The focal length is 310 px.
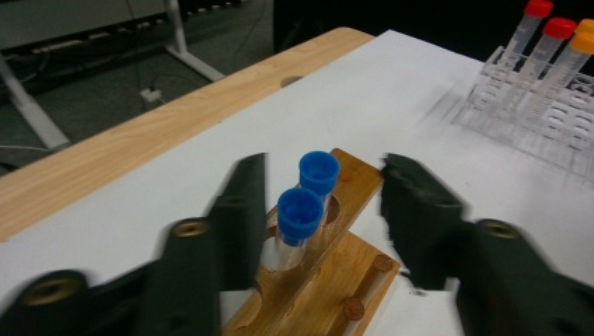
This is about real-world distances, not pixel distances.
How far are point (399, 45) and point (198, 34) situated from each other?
1.74 metres

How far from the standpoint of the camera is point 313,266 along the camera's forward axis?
0.13 metres

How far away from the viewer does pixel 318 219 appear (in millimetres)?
90

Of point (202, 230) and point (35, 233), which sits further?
point (35, 233)

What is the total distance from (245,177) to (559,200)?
1.089ft

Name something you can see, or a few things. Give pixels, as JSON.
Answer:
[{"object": "clear rack", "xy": [541, 122]}]

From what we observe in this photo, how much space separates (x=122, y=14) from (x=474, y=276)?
1750mm

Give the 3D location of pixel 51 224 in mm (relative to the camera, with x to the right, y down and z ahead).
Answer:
(-187, 43, 229)

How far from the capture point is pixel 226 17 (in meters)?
2.15

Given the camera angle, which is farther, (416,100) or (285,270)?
(416,100)

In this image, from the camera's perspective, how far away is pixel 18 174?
11.27 inches

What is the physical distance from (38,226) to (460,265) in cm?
28.2

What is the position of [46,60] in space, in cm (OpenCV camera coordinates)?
(-124.7, -53.8, 150.5)

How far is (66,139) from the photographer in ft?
3.71

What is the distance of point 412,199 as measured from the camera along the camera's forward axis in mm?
80

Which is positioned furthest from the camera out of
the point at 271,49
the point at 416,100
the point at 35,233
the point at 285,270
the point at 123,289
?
the point at 271,49

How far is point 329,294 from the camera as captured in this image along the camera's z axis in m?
0.19

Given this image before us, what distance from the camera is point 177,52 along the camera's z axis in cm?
165.3
